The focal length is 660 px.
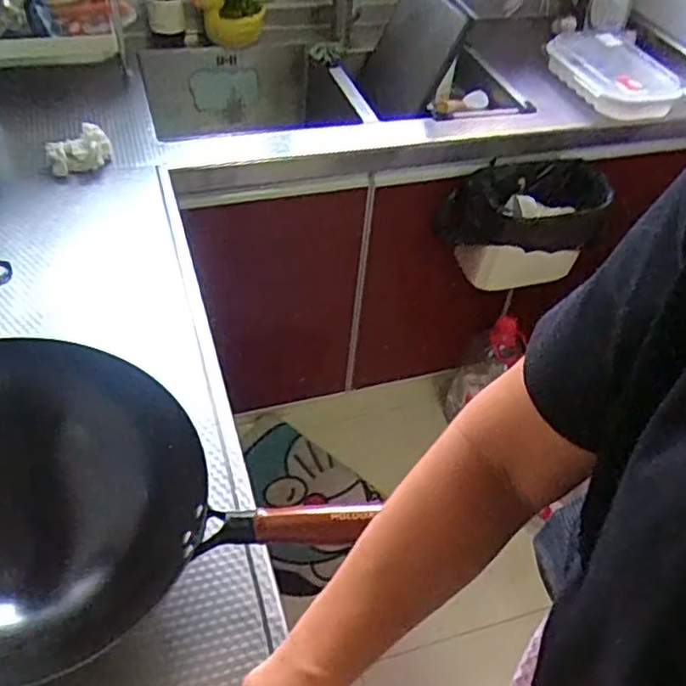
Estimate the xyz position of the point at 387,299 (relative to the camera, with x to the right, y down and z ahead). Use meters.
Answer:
(0.108, -0.106, 1.610)

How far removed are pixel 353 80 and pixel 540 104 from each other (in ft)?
1.513

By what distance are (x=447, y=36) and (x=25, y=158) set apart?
104.9 cm

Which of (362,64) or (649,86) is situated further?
(362,64)

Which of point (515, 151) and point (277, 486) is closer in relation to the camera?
point (515, 151)

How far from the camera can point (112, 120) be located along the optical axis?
1.075 meters

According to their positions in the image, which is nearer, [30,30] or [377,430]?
[30,30]

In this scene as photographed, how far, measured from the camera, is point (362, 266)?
149.6 cm

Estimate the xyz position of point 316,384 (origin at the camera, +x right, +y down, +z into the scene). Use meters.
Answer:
(-0.069, 0.106, 1.715)

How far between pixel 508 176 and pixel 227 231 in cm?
58.7

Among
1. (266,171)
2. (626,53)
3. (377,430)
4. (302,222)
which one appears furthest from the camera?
(377,430)

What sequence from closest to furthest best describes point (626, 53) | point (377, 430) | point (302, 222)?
point (302, 222)
point (626, 53)
point (377, 430)

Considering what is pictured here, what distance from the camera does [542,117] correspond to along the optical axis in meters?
1.410

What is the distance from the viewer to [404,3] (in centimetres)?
160.9

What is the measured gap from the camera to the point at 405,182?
1.323 meters

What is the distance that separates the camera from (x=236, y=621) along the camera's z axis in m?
0.585

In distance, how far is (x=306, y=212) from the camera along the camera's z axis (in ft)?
4.251

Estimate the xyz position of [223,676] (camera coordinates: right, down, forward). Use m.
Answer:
(-0.099, 0.277, 0.551)

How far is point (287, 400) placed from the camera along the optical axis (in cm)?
171.0

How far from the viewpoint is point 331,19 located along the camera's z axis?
1591 mm

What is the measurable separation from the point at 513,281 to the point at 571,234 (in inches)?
5.99

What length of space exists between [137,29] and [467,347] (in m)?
1.108

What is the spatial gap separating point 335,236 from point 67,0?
68.8cm
